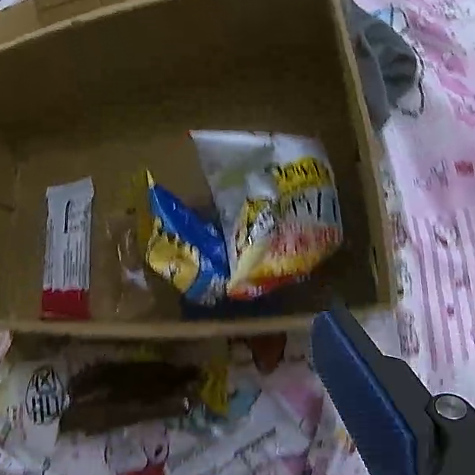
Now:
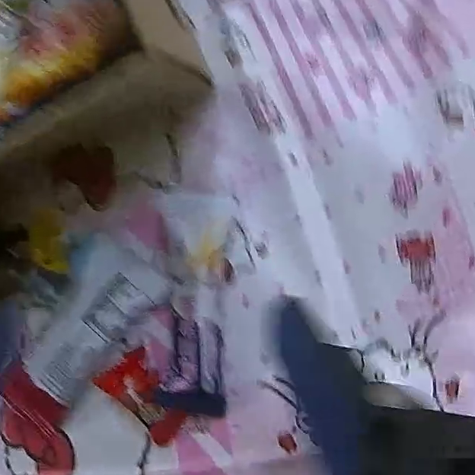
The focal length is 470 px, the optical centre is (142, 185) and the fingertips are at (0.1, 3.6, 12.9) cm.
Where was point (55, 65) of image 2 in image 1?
[287, 264]
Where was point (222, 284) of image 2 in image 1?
[347, 453]
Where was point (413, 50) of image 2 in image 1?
out of view
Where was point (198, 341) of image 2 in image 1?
out of view
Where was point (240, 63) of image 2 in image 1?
[402, 296]
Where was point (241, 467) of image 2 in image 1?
out of view
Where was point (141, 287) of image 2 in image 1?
[287, 441]
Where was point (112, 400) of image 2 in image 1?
out of view
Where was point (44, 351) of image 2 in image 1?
[188, 468]
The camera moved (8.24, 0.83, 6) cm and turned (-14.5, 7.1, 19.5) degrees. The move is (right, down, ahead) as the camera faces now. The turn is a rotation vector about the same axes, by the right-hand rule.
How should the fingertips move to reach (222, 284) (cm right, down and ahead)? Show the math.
In image 1: (347, 453)
Lens distortion: too large to triangulate
Depth by eye ≈ 18.8 cm
Right of the camera ≈ 3.3 cm
Down from the camera ≈ 4.1 cm
From the fingertips = (right, down, depth) - fingertips = (3.3, 4.1, 18.8) - (0.1, 3.6, 12.9) = (3.2, 0.5, 5.9) cm
Would the fingertips close on that exact spot? no
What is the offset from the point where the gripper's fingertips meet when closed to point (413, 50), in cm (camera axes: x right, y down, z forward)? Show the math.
In image 1: out of view, so can't triangulate
Depth by eye ≈ 16.5 cm
Right of the camera ≈ 11.2 cm
Down from the camera ≈ -5.6 cm
From the fingertips = (right, down, depth) - fingertips = (11.2, -5.6, 16.5) - (0.1, 3.6, 12.9) = (11.1, -9.2, 3.6) cm
Would the fingertips close on that exact spot? no
